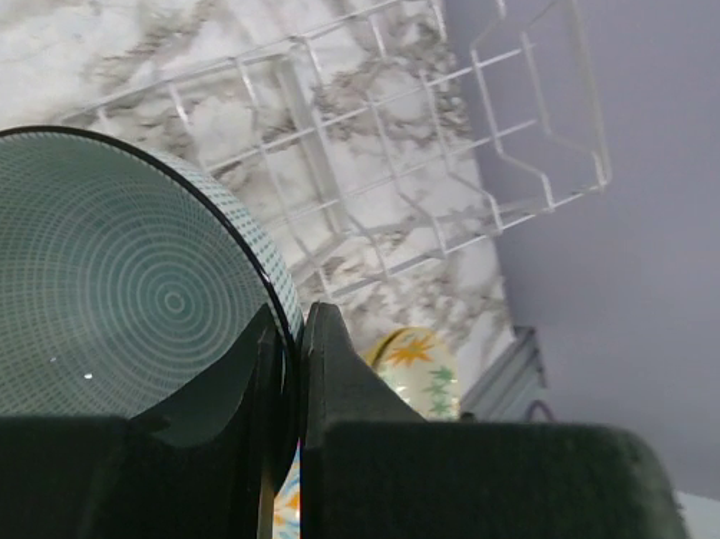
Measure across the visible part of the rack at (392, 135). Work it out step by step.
True size ≈ 23.1 cm
Edge pixels: (309, 30), (390, 278)
Size in pixels = sqrt((390 - 309)^2 + (278 - 30)^2) = 261 px
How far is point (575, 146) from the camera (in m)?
0.65
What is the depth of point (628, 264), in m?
0.67
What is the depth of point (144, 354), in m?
0.18
